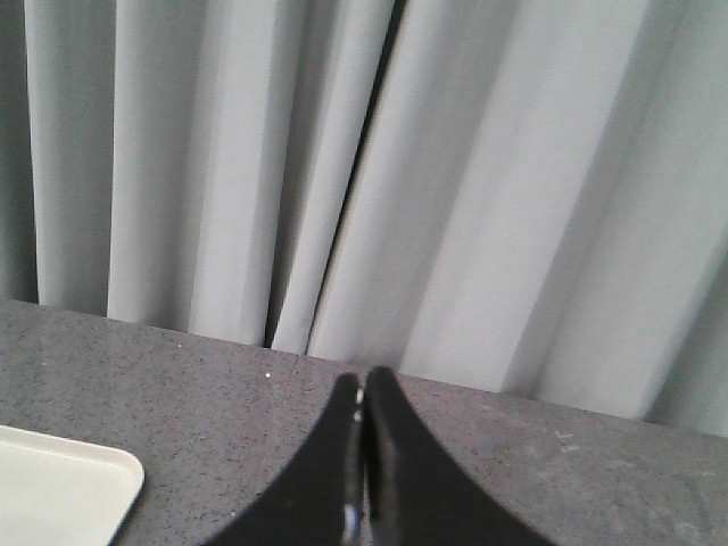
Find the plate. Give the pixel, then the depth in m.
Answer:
[68, 489], 0.441 m

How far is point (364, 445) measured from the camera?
0.291ft

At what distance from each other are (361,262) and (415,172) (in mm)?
115

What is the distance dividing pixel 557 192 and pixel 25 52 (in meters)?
0.570

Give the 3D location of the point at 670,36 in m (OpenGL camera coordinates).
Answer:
(0.301, 0.216, -0.548)

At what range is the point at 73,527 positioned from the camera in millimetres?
414

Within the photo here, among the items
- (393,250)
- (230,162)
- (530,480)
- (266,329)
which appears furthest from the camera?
(266,329)

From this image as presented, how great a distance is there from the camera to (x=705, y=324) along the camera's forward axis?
67.1 centimetres

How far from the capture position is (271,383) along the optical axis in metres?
0.609

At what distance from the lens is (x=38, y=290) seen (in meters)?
0.680

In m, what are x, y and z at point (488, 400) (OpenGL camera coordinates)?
(0.149, -0.164, -0.656)

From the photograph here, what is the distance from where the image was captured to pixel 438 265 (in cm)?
66.6

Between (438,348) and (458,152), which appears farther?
(438,348)

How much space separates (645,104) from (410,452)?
601mm

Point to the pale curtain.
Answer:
(455,172)

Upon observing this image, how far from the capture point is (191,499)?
45.7 cm

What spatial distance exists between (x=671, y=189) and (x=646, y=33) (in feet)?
0.552

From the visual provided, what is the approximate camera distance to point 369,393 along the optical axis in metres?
0.101

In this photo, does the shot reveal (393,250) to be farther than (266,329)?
No
